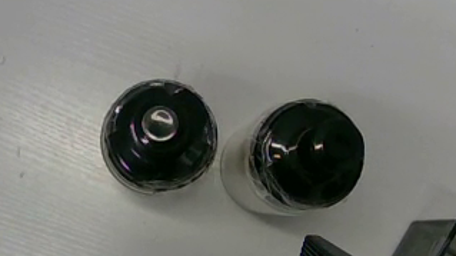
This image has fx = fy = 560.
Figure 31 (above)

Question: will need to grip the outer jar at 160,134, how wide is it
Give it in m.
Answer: about 0.057 metres

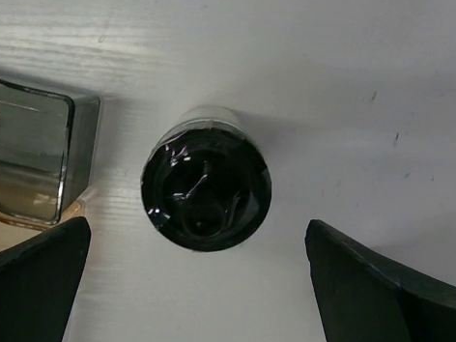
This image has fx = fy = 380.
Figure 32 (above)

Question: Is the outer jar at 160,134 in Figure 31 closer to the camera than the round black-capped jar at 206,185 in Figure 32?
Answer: no

